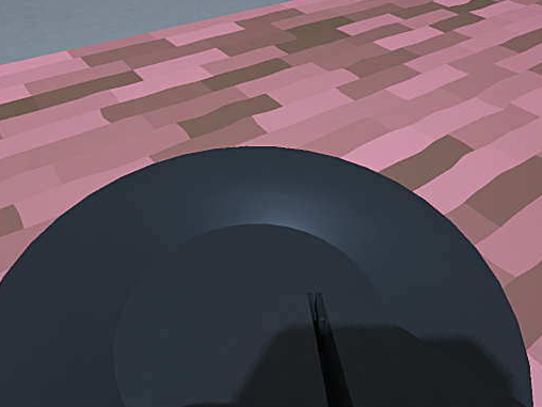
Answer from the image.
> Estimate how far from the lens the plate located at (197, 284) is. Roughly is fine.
15cm
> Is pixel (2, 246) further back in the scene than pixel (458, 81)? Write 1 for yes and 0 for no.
0
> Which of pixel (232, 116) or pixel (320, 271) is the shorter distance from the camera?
pixel (320, 271)
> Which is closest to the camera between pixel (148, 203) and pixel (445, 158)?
pixel (148, 203)
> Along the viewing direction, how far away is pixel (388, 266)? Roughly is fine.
15cm
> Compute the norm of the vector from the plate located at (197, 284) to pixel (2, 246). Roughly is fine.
9cm
